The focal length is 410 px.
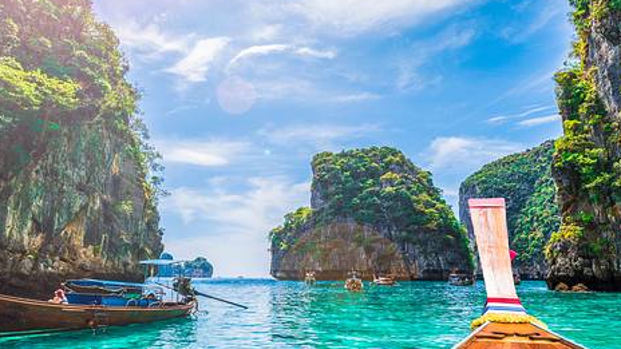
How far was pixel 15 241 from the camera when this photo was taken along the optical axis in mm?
24104

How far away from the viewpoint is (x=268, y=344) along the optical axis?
1134cm

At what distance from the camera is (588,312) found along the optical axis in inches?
752

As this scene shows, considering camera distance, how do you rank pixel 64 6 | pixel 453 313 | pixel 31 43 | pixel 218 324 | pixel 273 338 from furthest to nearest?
pixel 64 6 > pixel 31 43 > pixel 453 313 > pixel 218 324 > pixel 273 338

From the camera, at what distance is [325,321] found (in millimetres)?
16766

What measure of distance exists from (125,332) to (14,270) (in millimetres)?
17674

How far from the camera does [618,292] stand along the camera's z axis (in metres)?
33.9

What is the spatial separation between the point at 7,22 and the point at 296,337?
2638cm

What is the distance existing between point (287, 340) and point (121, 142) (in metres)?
31.2

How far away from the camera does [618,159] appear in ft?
108

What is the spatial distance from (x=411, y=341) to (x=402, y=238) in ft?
232

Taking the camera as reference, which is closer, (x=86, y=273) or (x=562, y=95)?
(x=86, y=273)

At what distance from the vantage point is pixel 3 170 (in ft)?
77.7

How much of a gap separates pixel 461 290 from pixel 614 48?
24.9 meters

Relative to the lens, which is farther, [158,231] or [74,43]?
[158,231]

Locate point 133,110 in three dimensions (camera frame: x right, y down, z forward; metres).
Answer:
(-15.12, -5.39, 33.08)

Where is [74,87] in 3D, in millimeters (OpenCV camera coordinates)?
(-14980, -5462, 24348)

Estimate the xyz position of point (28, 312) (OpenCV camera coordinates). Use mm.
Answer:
(-7584, 3706, 9981)

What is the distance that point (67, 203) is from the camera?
28.0m

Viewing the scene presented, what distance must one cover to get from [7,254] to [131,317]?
16586 millimetres

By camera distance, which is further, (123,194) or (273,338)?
(123,194)

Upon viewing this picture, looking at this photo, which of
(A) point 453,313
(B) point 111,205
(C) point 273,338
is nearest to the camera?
(C) point 273,338

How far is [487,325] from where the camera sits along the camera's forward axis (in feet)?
17.0
